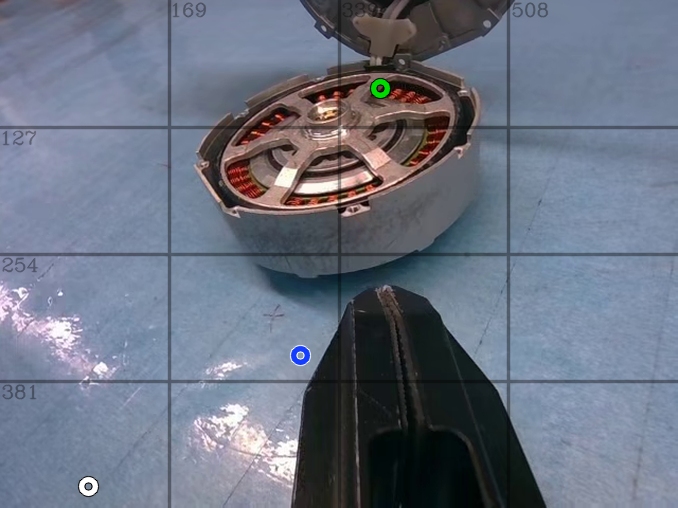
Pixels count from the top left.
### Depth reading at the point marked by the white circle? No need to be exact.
4 inches

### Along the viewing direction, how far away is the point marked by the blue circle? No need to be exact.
5 inches

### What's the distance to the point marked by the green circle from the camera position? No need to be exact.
6 inches

